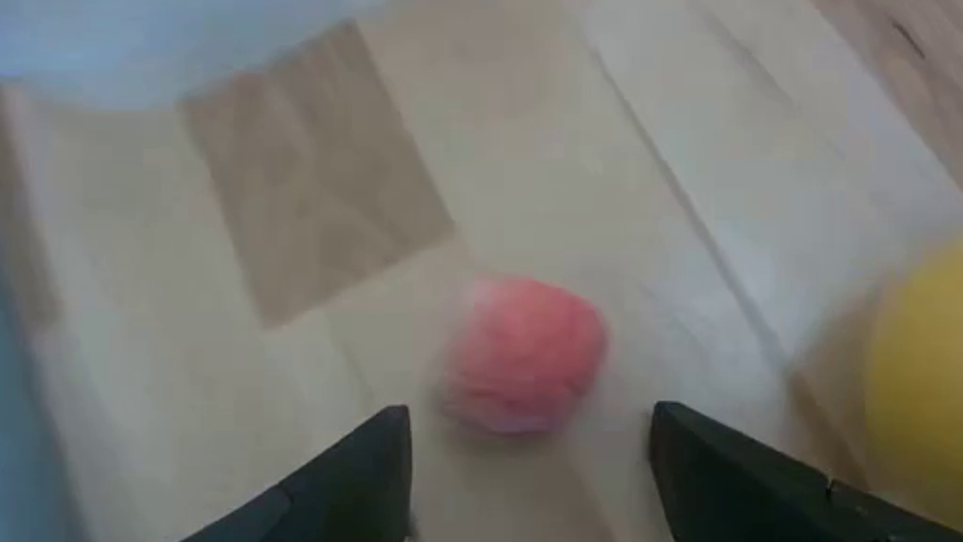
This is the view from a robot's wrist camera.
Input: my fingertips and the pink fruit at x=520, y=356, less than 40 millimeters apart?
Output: yep
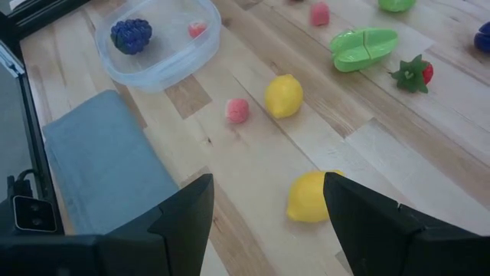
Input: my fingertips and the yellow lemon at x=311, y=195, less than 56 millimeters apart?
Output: nope
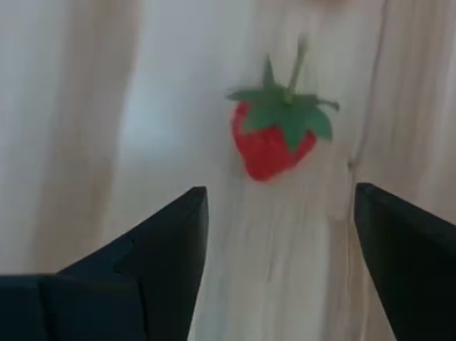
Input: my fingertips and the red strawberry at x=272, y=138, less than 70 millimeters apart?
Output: yep
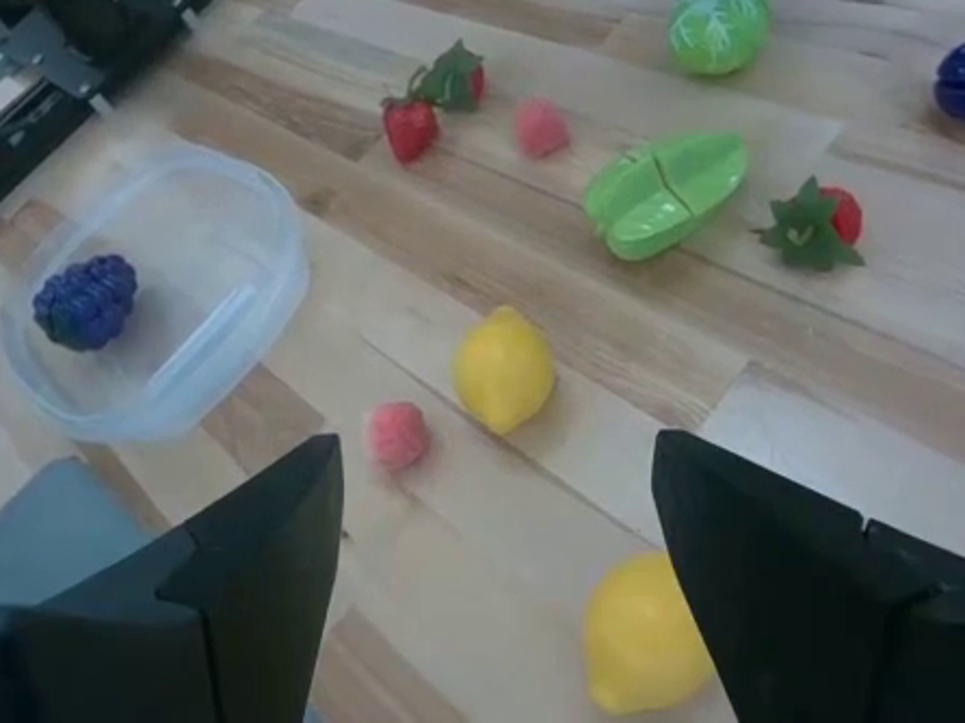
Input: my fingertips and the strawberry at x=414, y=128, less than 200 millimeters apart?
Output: nope
